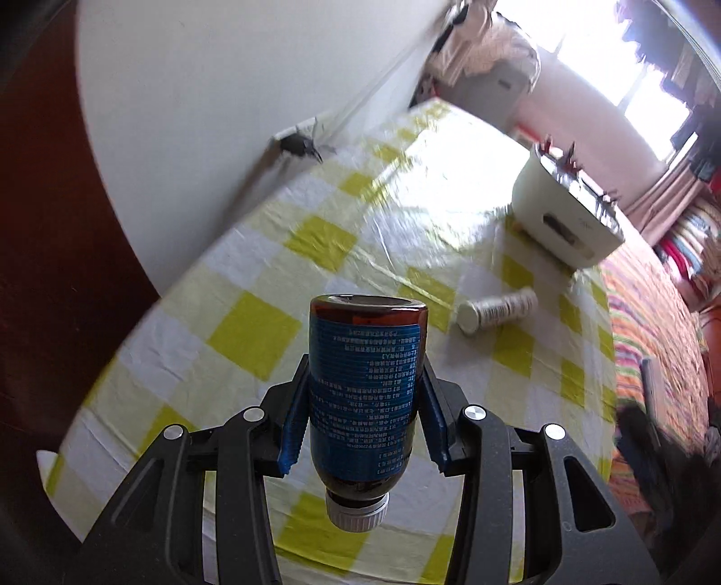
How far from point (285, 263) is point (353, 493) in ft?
0.654

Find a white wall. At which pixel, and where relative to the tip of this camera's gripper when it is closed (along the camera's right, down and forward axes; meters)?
(216, 113), offset (-0.240, -0.335, 0.209)

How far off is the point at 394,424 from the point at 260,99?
56.6cm

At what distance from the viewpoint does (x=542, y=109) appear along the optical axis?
1.590m

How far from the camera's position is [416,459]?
18.1cm

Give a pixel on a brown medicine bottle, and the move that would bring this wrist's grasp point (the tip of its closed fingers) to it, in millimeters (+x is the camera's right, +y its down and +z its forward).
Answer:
(366,401), offset (2, -2, -49)

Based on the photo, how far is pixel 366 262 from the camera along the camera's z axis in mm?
267

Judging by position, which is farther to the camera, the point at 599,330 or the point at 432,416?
the point at 599,330

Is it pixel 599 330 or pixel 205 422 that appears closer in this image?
pixel 205 422

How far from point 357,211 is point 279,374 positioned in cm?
19.7

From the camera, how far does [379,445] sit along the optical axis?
8.2 cm

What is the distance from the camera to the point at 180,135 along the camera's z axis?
11.98 inches

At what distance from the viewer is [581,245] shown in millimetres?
324

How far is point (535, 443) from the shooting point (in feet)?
0.210

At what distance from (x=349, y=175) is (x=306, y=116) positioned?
40.6 centimetres

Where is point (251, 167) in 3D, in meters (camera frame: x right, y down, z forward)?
(-0.242, -0.279, 0.526)

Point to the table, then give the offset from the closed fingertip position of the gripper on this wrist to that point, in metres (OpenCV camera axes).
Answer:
(253, 333), offset (-0.084, -0.005, 0.070)

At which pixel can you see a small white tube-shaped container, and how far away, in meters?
[496,308], 0.246 meters

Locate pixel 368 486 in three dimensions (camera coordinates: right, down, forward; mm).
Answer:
(2, 69, 83)

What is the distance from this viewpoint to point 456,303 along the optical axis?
0.890 ft

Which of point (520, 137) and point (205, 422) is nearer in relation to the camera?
point (205, 422)
